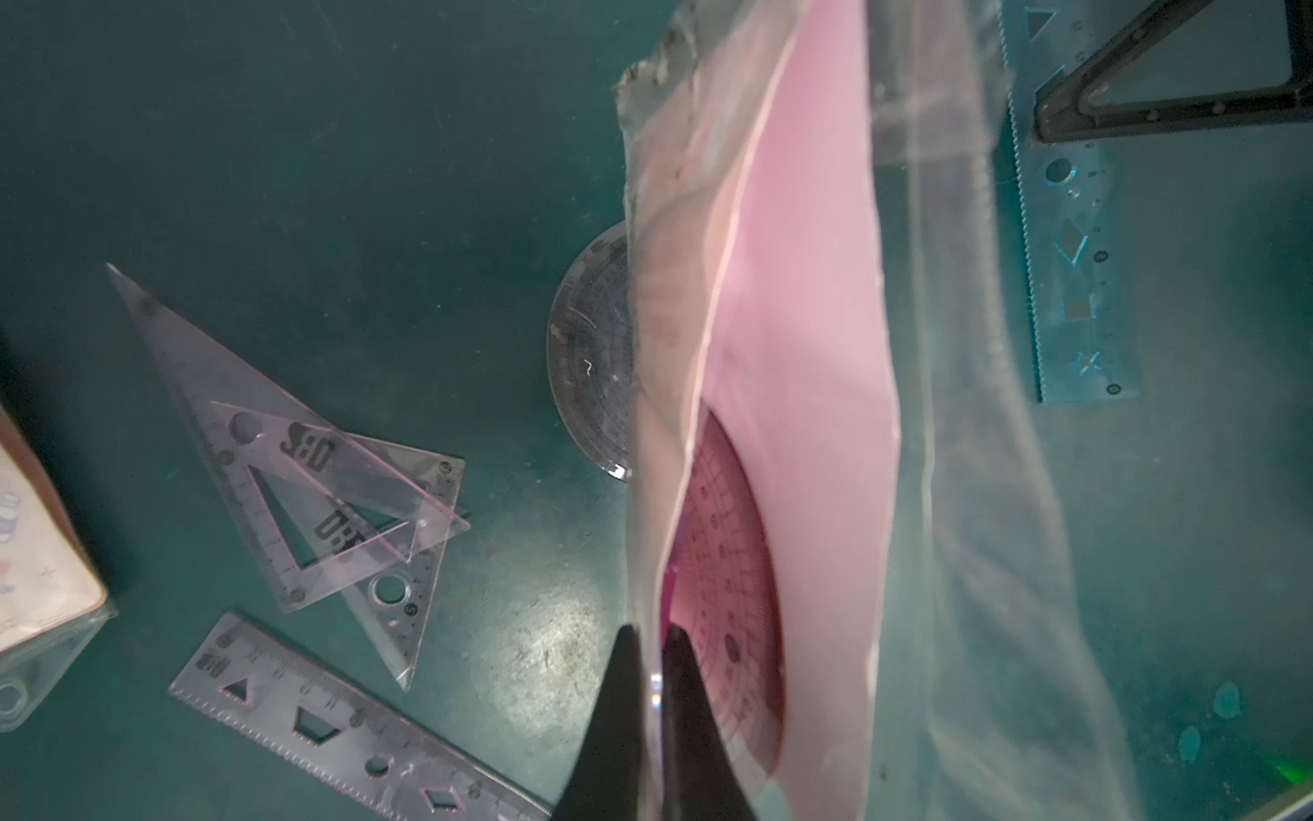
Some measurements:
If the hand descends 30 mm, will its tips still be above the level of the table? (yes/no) yes
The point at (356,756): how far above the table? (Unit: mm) 0 mm
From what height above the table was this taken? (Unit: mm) 167 mm
